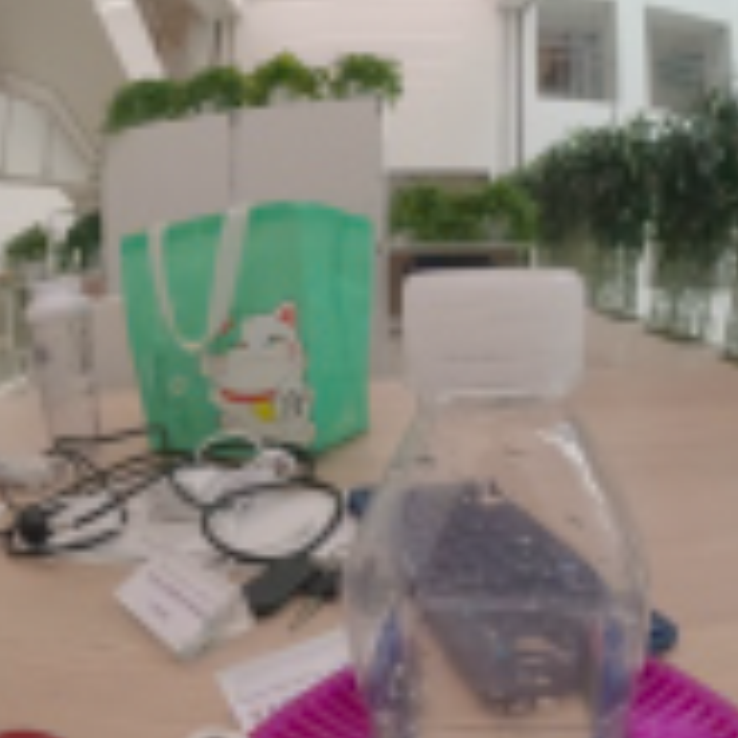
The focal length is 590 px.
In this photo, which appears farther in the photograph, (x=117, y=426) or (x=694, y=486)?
(x=117, y=426)

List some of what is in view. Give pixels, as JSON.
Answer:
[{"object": "white screw cap", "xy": [493, 332]}]

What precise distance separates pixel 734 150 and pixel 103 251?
332.3cm

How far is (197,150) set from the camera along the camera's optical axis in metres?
2.832

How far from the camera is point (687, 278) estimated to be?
313.1cm

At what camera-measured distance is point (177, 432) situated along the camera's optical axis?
0.642 meters

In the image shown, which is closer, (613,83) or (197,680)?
(197,680)

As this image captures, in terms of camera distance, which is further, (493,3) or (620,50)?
(493,3)

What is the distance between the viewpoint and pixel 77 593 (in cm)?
36.9

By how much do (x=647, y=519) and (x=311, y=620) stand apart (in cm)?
28.4

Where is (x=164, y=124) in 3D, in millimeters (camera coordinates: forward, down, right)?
(2795, -1296, -1150)

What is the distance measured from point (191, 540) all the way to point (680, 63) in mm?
6587

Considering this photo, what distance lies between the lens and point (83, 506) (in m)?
0.504

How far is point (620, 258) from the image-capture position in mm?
4024

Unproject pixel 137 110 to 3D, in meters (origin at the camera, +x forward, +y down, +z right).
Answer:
(2.836, -1.424, -1.356)

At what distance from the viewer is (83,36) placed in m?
4.874

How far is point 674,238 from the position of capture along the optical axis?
125.37 inches

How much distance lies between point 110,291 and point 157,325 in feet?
8.696
